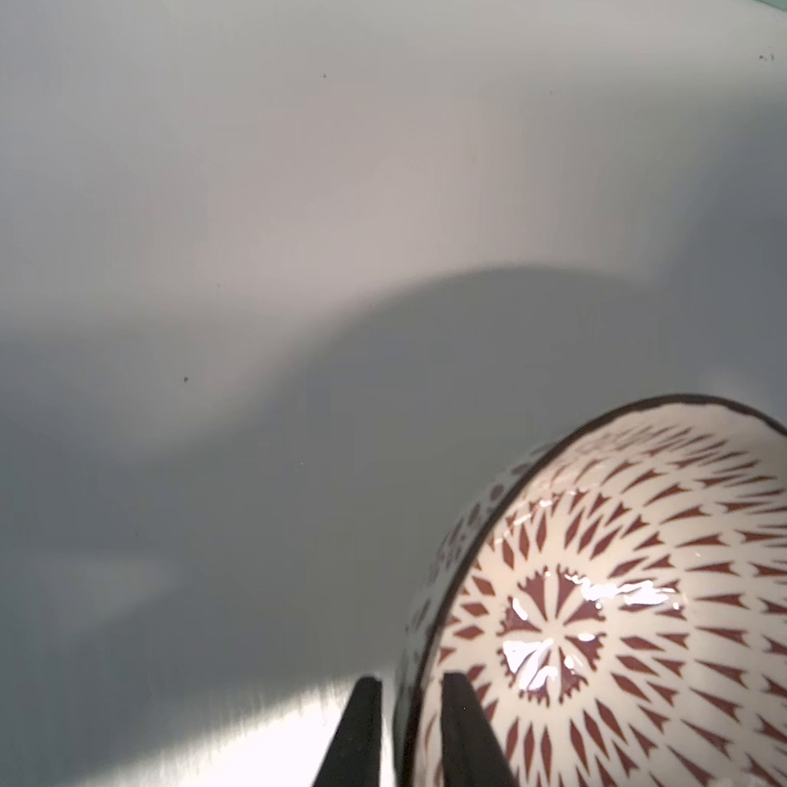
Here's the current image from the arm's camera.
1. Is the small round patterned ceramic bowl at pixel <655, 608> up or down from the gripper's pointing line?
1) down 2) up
1)
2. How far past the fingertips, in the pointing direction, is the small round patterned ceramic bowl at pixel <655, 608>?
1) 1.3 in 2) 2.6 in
1)
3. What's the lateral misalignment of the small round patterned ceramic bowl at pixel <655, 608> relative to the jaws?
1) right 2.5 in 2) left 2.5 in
1)
